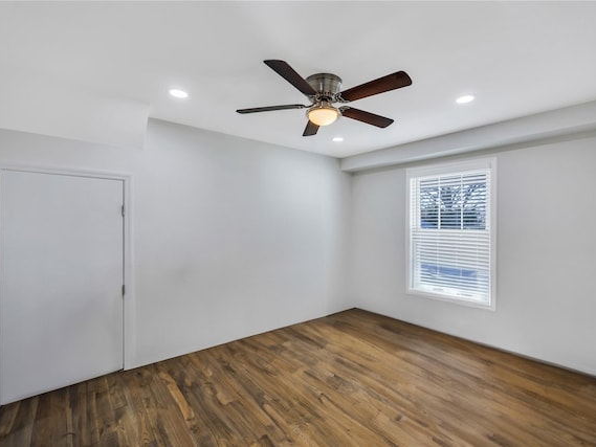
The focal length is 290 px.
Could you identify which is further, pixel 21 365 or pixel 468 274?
pixel 468 274

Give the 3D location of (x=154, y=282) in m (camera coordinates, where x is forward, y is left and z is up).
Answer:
(2.97, 1.45, -0.60)

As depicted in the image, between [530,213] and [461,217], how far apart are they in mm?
712

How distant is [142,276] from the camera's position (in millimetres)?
2911

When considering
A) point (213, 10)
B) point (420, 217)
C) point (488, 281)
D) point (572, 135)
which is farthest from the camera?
point (420, 217)

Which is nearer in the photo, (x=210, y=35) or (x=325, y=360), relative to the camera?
(x=210, y=35)

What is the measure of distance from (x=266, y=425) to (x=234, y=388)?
1.86 ft

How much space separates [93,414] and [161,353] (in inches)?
32.3

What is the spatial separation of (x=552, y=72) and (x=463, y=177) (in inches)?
65.0

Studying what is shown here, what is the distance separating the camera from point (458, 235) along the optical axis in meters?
3.53

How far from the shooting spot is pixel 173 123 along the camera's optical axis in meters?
3.08

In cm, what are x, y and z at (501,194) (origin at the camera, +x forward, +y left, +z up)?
(313, -229, 33)

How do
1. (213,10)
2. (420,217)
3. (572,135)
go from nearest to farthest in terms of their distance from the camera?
(213,10), (572,135), (420,217)

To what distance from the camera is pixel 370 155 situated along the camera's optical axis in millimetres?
4194

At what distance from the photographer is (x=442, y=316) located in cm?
364

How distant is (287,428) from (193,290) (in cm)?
176

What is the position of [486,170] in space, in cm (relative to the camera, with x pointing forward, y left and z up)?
(326, -221, 63)

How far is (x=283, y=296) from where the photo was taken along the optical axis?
13.0ft

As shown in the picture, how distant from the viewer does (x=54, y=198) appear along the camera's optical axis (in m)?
2.51

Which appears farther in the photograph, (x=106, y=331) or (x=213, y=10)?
(x=106, y=331)

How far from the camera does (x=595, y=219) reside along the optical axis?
8.37ft

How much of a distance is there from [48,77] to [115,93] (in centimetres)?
41

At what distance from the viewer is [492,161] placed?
10.4 ft
